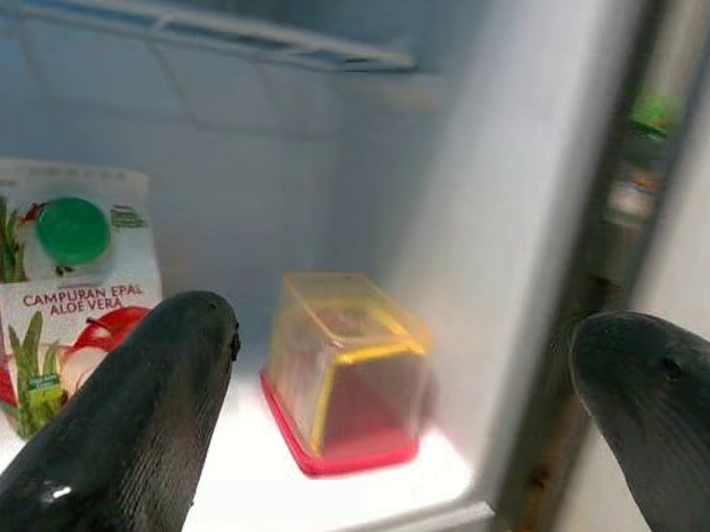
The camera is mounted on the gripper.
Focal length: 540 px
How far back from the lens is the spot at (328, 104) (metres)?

around 0.357 m

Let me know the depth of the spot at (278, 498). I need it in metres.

around 0.233 m

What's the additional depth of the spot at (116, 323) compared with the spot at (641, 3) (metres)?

around 0.069 m

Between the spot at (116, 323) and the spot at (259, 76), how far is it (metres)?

around 0.174 m

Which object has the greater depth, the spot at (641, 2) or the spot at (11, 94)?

the spot at (11, 94)

